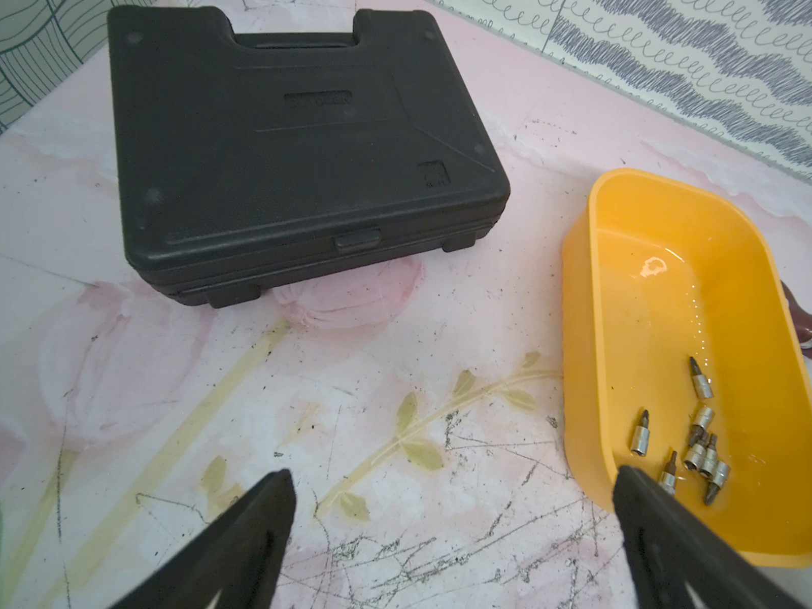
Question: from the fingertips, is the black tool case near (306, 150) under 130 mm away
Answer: no

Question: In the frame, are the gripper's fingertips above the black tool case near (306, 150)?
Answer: no

